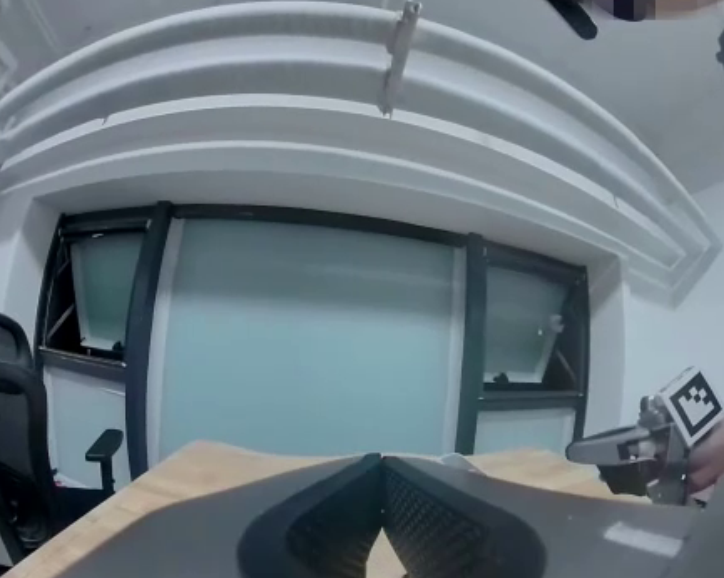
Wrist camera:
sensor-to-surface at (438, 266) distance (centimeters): 137.4
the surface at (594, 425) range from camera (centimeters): 107.7
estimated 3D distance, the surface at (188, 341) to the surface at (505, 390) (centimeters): 193.2
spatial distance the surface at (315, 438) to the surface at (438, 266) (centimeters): 112.2
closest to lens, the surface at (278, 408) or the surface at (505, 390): surface at (278, 408)
